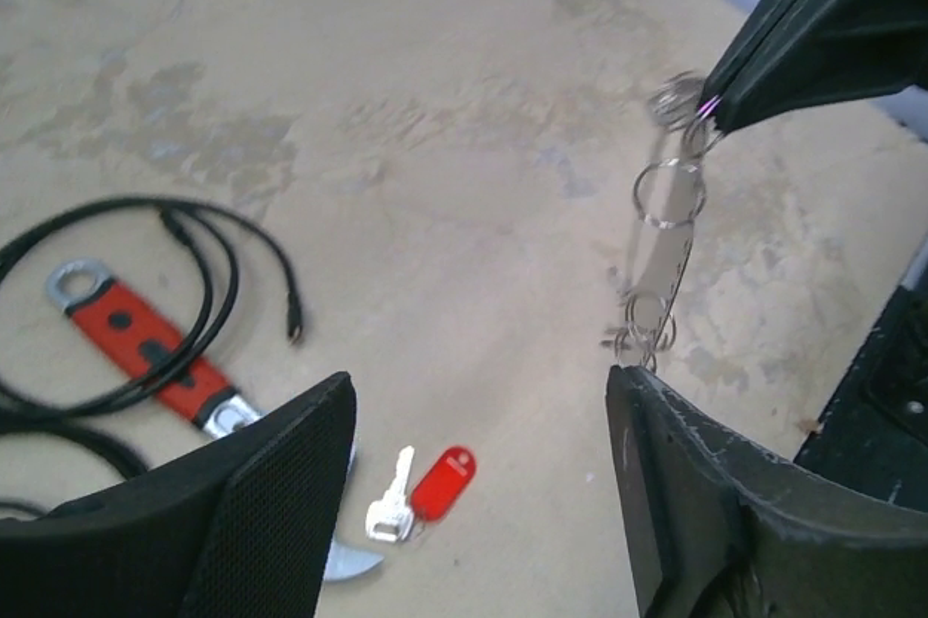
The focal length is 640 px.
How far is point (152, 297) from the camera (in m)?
0.388
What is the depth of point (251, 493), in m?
0.088
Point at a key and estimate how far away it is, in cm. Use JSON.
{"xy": [391, 516], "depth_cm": 35.3}
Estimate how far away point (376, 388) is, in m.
0.390
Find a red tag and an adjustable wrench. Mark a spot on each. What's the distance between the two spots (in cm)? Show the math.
Red tag: pixel (434, 496), depth: about 36.1 cm
Adjustable wrench: pixel (137, 337), depth: about 35.9 cm
Gap across the image: about 19.1 cm
Depth gap = 36.1 - 35.9 = 0.2 cm
Total distance = sqrt(gap across the image^2 + depth gap^2) = sqrt(19.1^2 + 0.2^2) = 19.1 cm
